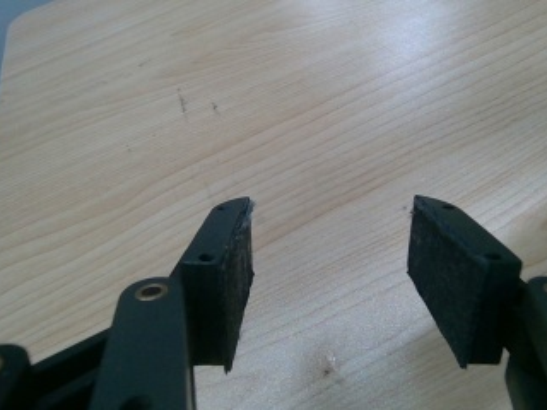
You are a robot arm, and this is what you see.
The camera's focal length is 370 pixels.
Does the spot at (178, 306) or the spot at (23, 168) sit farther from the camera? Answer in a sentence.
Answer: Comparing how far the spot at (178, 306) and the spot at (23, 168) are from the camera, the farther is the spot at (23, 168).
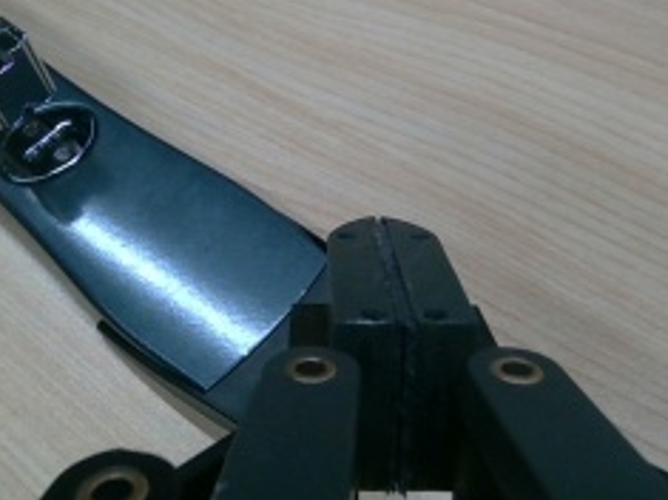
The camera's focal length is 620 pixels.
Does the spot at (422, 251) or the spot at (578, 58) sit farther from the camera? Answer in a sentence.
Answer: Comparing how far the spot at (422, 251) and the spot at (578, 58) are from the camera, the farther is the spot at (578, 58).
